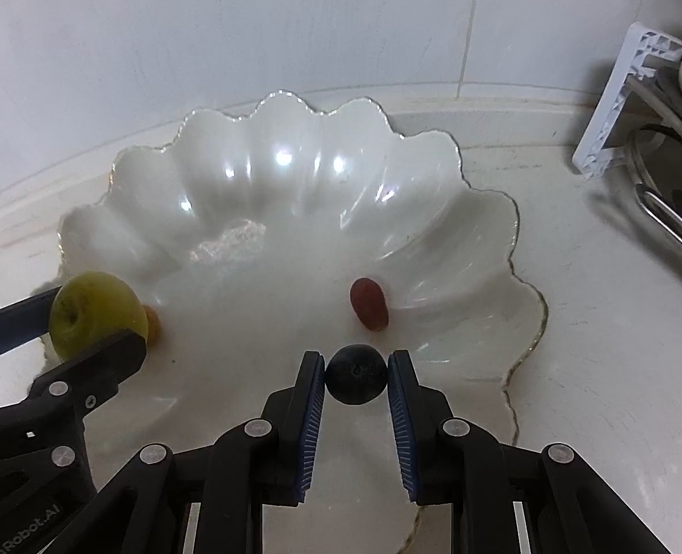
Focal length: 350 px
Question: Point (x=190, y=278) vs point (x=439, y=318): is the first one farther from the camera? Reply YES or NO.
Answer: YES

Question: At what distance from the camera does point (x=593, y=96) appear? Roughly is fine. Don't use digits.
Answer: Two hundred sixty-four millimetres

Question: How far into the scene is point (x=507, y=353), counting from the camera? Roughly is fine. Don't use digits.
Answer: One hundred forty-three millimetres

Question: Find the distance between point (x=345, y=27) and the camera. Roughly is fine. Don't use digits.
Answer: Two hundred four millimetres

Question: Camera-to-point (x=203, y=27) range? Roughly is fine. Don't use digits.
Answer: One hundred eighty-three millimetres

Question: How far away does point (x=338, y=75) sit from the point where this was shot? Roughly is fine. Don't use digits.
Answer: Two hundred thirty-nine millimetres

